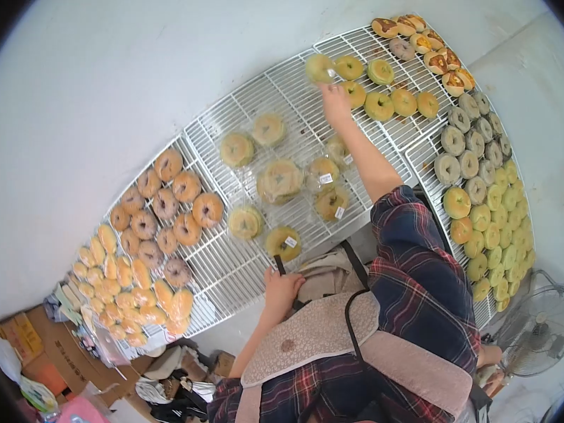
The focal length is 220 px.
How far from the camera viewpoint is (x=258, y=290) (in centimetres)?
65.6

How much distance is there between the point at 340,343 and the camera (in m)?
0.23

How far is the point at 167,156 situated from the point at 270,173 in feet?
1.17

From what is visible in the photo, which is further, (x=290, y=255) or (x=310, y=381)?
(x=290, y=255)

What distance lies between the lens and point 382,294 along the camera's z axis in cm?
24.9

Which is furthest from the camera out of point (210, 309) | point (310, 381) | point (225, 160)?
point (210, 309)

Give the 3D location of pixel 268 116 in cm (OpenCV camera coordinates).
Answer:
(-3.9, -26.9, 57.6)

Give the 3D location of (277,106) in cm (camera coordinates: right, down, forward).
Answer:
(-1.5, -32.0, 61.0)

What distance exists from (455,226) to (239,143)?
2.446 ft

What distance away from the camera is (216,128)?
63.1cm

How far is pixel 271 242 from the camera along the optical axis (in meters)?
0.59

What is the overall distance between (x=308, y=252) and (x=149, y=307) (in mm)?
621

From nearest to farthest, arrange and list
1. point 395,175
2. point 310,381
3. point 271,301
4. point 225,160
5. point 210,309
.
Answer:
point 310,381, point 395,175, point 271,301, point 225,160, point 210,309

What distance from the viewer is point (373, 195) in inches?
14.70

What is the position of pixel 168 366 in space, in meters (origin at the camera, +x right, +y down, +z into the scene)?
(-0.812, 1.085, 1.082)

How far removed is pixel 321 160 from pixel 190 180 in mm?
379

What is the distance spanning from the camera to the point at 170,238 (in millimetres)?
621

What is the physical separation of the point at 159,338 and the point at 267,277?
63.9cm

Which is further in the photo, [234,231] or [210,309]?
[210,309]

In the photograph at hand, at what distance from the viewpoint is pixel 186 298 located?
63.0cm

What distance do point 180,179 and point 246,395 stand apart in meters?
0.58

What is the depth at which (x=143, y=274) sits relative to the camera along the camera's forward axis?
636mm
